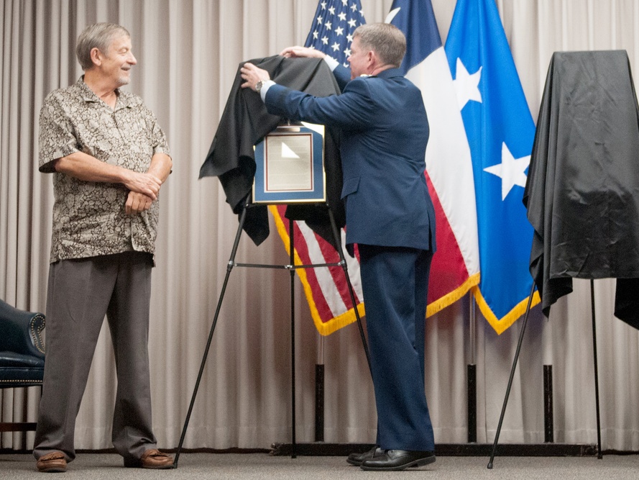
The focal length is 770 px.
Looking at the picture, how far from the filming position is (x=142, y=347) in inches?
114

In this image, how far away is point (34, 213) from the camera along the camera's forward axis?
12.8ft

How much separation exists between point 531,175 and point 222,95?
1.62m

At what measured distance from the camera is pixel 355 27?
3704mm

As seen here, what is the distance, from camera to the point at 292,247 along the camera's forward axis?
3321 mm

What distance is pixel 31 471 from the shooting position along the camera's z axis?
110 inches

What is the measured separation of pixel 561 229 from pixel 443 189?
0.76 metres

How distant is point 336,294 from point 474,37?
140 centimetres

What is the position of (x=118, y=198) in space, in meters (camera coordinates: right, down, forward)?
(-0.74, -0.15, 2.85)

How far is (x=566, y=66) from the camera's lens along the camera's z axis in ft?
10.1

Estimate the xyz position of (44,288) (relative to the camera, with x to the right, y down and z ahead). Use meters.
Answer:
(-1.38, 0.24, 3.90)

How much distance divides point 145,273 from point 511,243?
1.67m

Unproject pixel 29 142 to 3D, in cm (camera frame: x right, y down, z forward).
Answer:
(-148, -50, 397)

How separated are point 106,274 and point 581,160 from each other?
1844mm

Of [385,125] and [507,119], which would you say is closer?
[385,125]

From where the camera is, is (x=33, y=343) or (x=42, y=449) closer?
(x=42, y=449)

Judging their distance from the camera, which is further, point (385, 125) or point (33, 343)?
point (33, 343)

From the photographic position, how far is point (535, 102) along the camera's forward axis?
12.2ft

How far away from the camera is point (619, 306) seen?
10.3 ft

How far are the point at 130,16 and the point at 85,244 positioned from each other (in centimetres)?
169

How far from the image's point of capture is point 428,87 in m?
3.66
